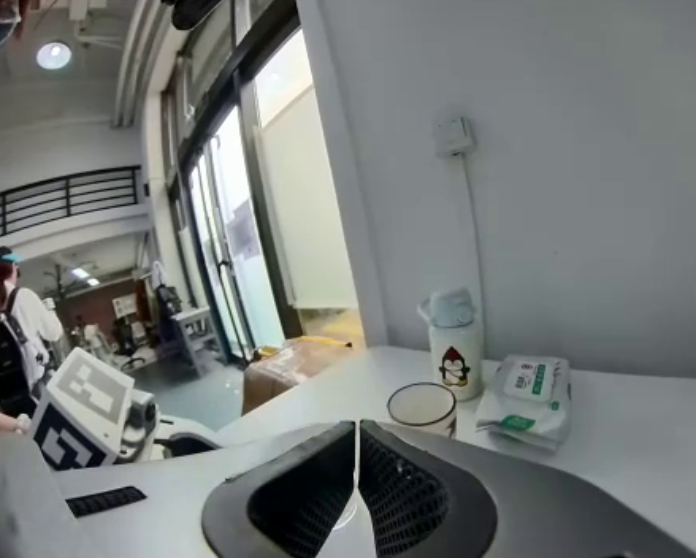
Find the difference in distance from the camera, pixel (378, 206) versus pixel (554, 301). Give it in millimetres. 249 mm.
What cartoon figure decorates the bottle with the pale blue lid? It is decorated with a cartoon penguin.
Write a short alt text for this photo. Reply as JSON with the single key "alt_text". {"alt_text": "Wide-angle view over a white table with a cup, a decorated bottle and a soft white packet, beside tall windows in a large room."}
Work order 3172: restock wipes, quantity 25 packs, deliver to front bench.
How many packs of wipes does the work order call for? 25 packs
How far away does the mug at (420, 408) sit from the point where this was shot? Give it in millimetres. 238 mm.
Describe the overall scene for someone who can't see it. A wide-angle camera looks past a dark gripper at a white table against a plain wall, with a cup, a bottle and a soft packet on it. To the left are tall glass doors and windows, a cardboard box, and a person in a white top. Further back is a large, high-ceilinged room with a railed upper level.
